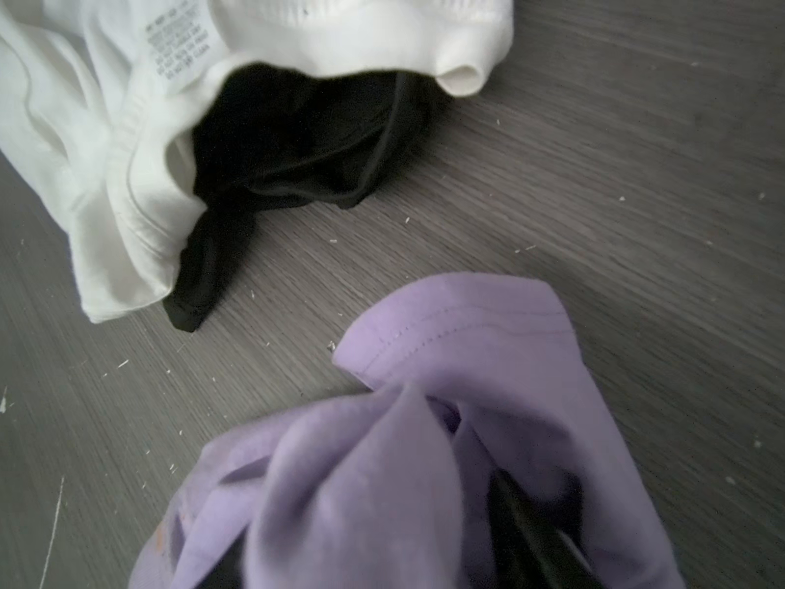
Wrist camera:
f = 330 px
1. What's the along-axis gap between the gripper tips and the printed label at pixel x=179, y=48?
7.0cm.
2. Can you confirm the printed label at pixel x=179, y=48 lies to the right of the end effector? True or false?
False.
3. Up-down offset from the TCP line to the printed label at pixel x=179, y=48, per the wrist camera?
Up by 10.7cm.
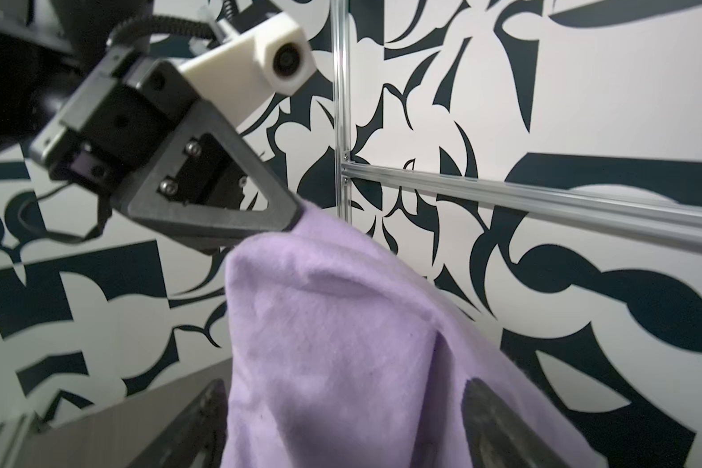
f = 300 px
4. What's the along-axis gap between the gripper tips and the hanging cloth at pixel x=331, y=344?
2.4cm.
